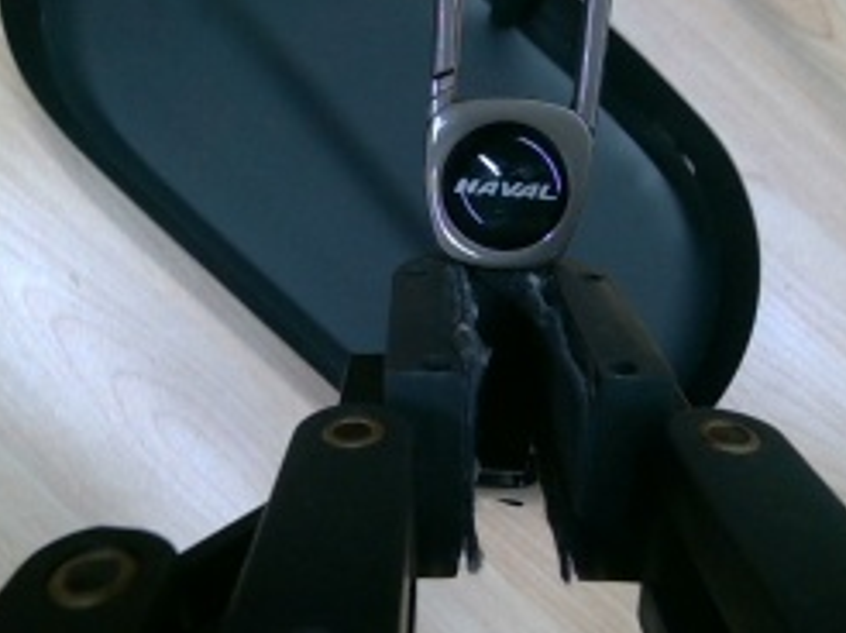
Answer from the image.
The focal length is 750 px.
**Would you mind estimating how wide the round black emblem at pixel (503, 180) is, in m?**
My estimate is 0.016m.

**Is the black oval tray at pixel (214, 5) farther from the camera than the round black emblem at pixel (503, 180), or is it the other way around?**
The black oval tray is farther.

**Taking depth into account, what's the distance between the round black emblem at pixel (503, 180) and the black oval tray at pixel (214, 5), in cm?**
Approximately 22.3cm.

